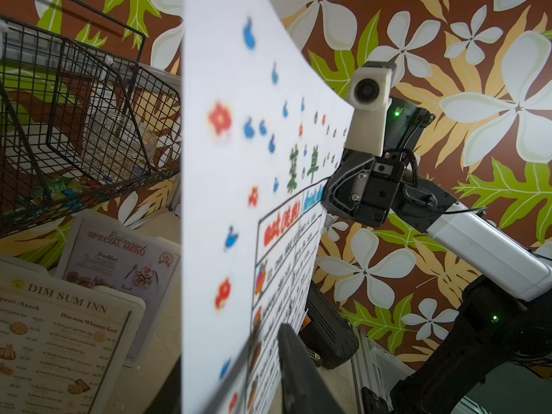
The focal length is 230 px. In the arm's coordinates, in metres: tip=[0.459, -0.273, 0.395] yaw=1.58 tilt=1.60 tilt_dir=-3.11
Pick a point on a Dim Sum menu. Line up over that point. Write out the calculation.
Dim Sum menu: pixel (38, 343)
Spot straight below the gripper: (246, 335)
Gap right in the picture ≈ -0.140 m
Gap up in the picture ≈ 0.104 m, after correcting for the viewing angle (in raw pixels, the point is below the landing spot)
Picture right, in the arm's axes = (cos(yaw), sin(yaw)) = (cos(1.58), sin(1.58)) = (-0.009, 1.000)
Picture up, in the arm's axes = (-sin(yaw), cos(yaw)) = (-1.000, -0.009)
Move = gap right · picture right + gap up · picture up = -0.140 · (-0.009, 1.000) + 0.104 · (-1.000, -0.009) = (-0.103, -0.141) m
Target = tip + move = (0.459, -0.273) + (-0.103, -0.141) = (0.356, -0.414) m
Distance to move = √((-0.103)² + (-0.141)²) = 0.175 m
Lined up already (within 0.02 m)? 0.175 ≥ 0.02, so no
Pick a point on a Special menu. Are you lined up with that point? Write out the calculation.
Special menu: pixel (119, 258)
Spot straight below the gripper: (246, 335)
Gap right in the picture ≈ -0.116 m
Gap up in the picture ≈ 0.221 m
Picture right, in the arm's axes = (cos(yaw), sin(yaw)) = (cos(1.58), sin(1.58)) = (-0.009, 1.000)
Picture up, in the arm's axes = (-sin(yaw), cos(yaw)) = (-1.000, -0.009)
Move = gap right · picture right + gap up · picture up = -0.116 · (-0.009, 1.000) + 0.221 · (-1.000, -0.009) = (-0.220, -0.118) m
Target = tip + move = (0.459, -0.273) + (-0.220, -0.118) = (0.239, -0.391) m
Distance to move = √((-0.220)² + (-0.118)²) = 0.250 m
Lined up (within 0.02 m)? 0.250 ≥ 0.02, so no
